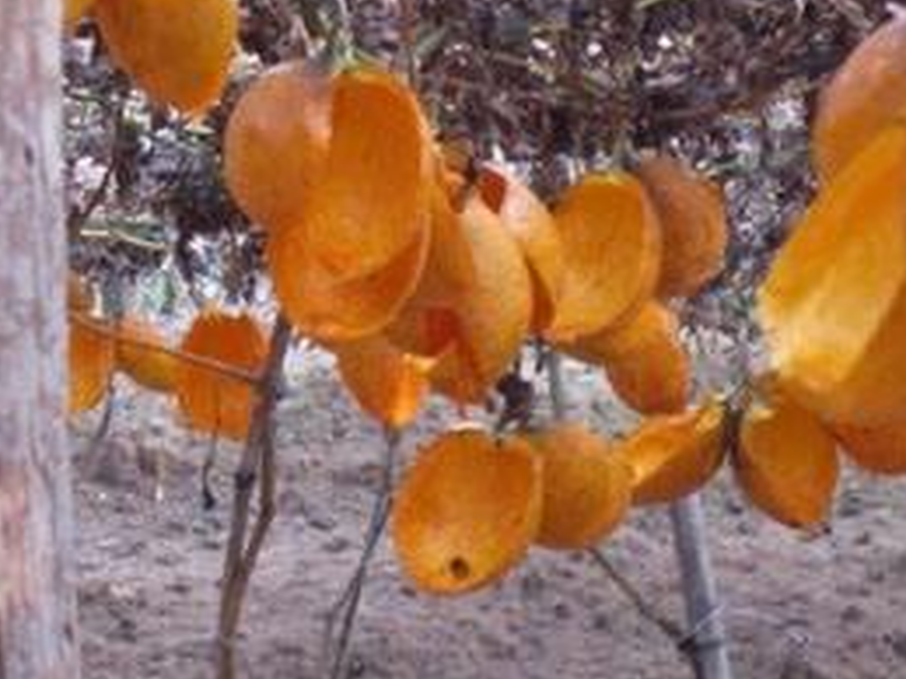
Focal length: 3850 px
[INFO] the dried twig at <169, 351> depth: 244 centimetres.
